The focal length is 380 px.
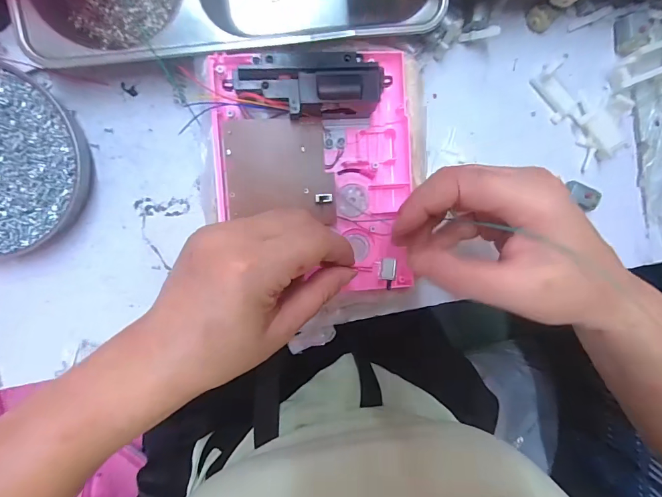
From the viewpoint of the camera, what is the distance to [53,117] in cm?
26.7

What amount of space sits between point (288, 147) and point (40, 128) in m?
0.180

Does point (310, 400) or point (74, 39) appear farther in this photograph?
point (310, 400)

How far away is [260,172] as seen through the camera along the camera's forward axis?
26.1 cm

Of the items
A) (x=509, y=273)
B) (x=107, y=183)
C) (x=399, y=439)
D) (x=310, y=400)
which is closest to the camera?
(x=509, y=273)

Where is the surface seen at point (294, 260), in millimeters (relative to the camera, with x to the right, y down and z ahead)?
(-18, 6, 184)

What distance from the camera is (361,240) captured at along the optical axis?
27.6 centimetres

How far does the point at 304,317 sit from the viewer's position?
0.689 feet

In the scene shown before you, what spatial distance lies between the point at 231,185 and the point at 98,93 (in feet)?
0.430

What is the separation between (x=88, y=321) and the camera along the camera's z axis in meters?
0.309

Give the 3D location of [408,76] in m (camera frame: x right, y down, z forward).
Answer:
(0.054, -0.119, 0.260)

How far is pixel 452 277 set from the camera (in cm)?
19.9

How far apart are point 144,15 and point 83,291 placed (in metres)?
0.213

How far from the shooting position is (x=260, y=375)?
1.138 ft

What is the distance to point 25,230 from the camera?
0.279 m

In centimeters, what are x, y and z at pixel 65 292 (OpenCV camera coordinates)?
(-21.0, 3.5, 30.0)

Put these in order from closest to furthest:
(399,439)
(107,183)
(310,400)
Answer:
(399,439)
(107,183)
(310,400)

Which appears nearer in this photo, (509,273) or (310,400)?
(509,273)

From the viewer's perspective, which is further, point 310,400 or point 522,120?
point 310,400

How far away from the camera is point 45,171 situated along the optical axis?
0.917 ft

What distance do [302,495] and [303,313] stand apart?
3.94 inches

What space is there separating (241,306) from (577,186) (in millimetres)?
284

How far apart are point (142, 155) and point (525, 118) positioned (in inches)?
12.06
